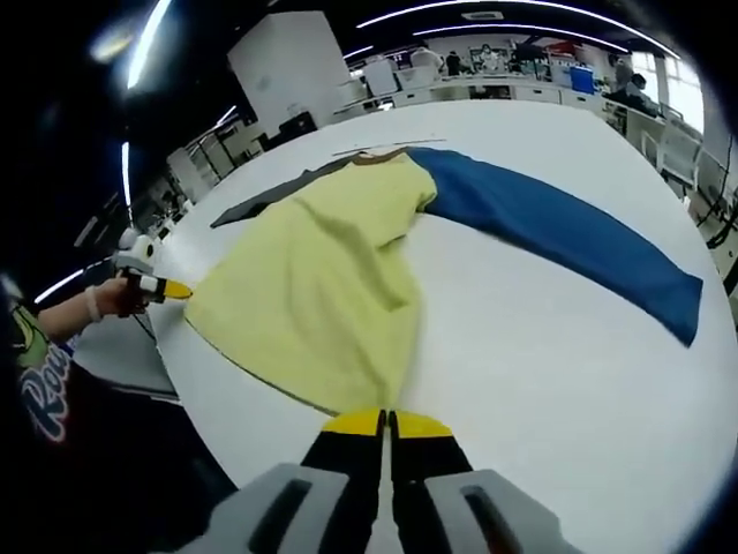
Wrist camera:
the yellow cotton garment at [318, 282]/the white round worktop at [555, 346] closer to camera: the white round worktop
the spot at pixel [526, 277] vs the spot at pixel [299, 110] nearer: the spot at pixel [526, 277]
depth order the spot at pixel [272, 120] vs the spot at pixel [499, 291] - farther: the spot at pixel [272, 120]
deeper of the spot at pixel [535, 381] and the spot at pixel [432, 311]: the spot at pixel [432, 311]
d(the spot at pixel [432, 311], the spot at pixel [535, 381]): 3.2 inches
